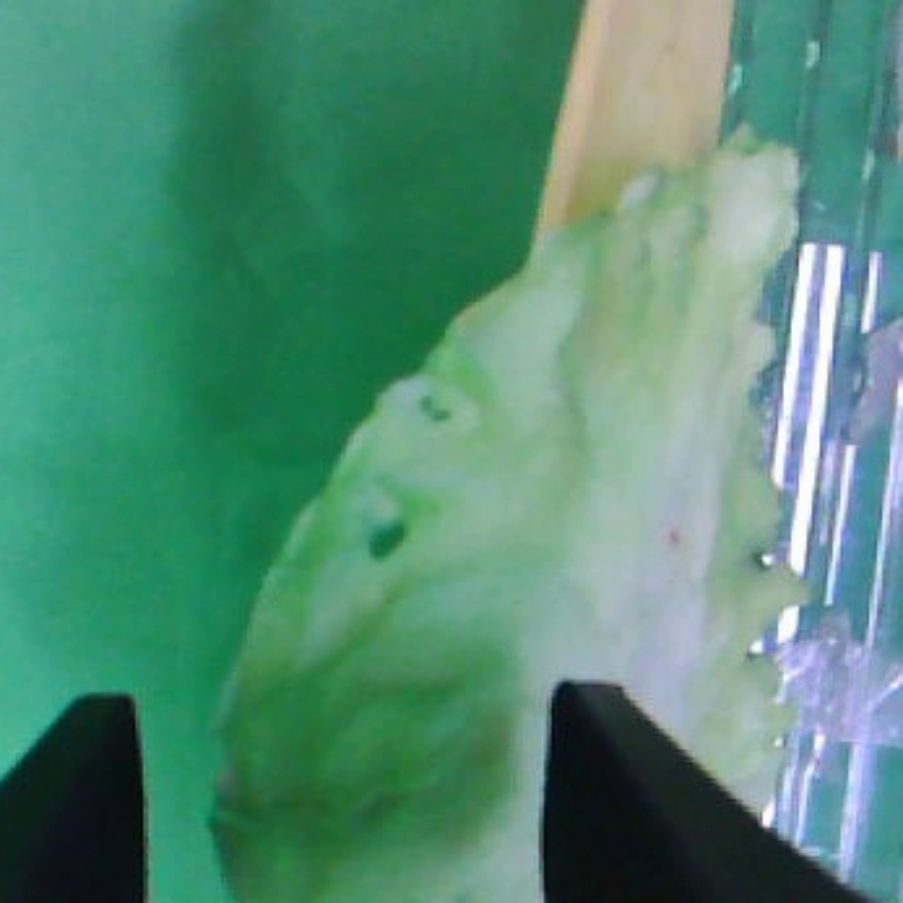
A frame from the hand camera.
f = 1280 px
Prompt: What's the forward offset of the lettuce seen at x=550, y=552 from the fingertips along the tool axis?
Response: 1.1 cm

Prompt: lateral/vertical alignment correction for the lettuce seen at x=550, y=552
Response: 2.1 cm right, 1.8 cm up

